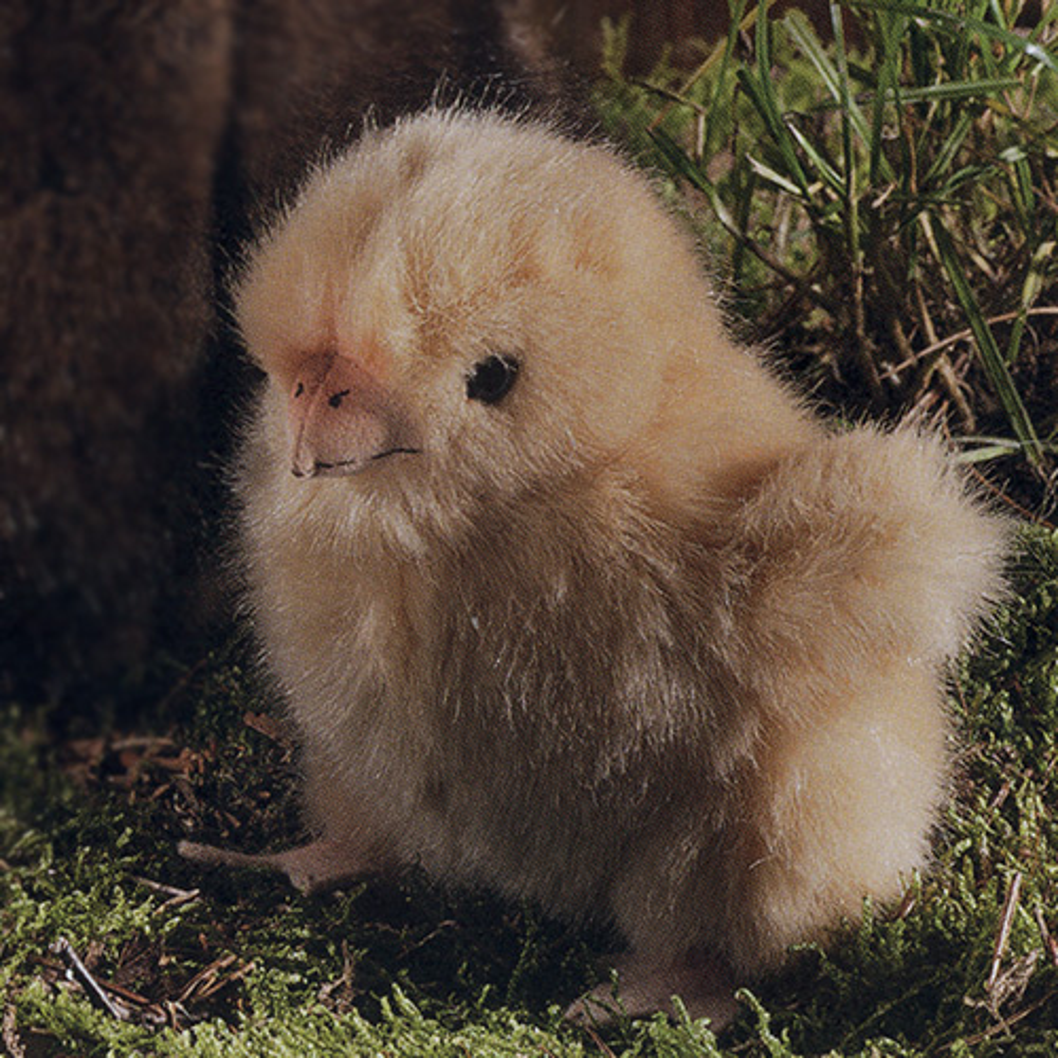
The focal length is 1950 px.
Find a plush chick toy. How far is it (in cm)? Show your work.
Location: (585, 568)
Opposite edges: (324, 168), (826, 929)
Apparent size = √((826 − 324)² + (929 − 168)²) = 912 px
Physical size ≈ 11.8 cm
Depth = focal length × physical size ÷ apparent size = 1950 × 11.8 ÷ 912 = 25.2 cm
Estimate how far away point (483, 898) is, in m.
0.276
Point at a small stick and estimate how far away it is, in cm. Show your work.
Location: (1004, 927)
Opposite edges: (989, 991), (1018, 872)
Apparent size = √((1018 − 989)² + (991 − 872)²) = 122 px
Physical size ≈ 1.6 cm
Depth = focal length × physical size ÷ apparent size = 1950 × 1.6 ÷ 122 = 25.6 cm
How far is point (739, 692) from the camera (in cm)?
25.4
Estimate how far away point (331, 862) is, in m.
0.286
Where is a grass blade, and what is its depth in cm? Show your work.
Location: (984, 341)
Opposite edges: (929, 214), (1040, 464)
Apparent size = √((1040 − 929)² + (464 − 214)²) = 274 px
Physical size ≈ 4.0 cm
Depth = focal length × physical size ÷ apparent size = 1950 × 4.0 ÷ 274 = 28.5 cm
